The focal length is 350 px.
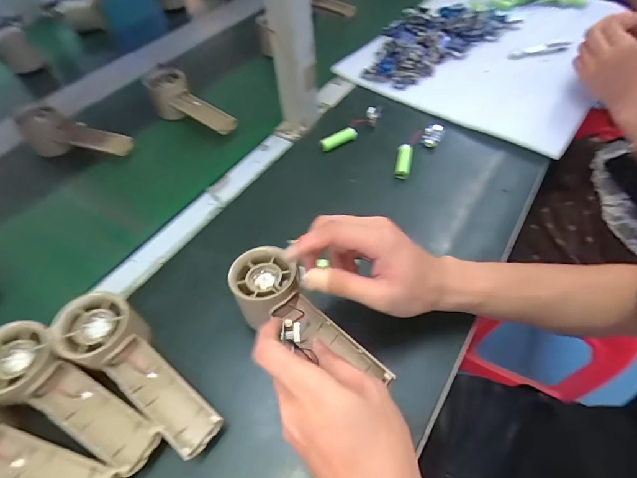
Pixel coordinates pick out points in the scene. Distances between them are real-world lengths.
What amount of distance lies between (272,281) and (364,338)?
4.49 inches

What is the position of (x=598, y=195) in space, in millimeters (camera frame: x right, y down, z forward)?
(460, -72, 581)

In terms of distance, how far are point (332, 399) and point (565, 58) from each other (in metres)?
0.69

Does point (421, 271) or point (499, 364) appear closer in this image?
point (421, 271)

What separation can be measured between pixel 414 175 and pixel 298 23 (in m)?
0.24

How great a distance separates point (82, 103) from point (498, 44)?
84.7cm

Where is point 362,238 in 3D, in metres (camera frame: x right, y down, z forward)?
(0.032, 0.000, 0.260)

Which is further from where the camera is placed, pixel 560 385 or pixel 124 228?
pixel 560 385

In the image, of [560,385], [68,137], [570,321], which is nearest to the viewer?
[570,321]

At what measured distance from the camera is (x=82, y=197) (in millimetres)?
463

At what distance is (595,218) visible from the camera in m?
0.58

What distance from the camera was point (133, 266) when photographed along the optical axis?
386 mm

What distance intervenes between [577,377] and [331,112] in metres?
0.86

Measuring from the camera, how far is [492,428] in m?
0.43

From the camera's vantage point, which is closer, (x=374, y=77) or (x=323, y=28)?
(x=374, y=77)

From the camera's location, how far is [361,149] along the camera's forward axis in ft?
1.63

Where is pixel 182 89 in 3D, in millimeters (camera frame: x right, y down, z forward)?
(-204, -226, 533)

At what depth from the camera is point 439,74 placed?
57.6 cm

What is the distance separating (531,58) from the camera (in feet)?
1.95

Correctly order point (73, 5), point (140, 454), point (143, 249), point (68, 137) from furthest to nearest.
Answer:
point (73, 5) → point (68, 137) → point (143, 249) → point (140, 454)

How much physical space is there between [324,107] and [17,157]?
436mm

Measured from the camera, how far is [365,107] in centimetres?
55.0

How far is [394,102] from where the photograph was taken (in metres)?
0.55
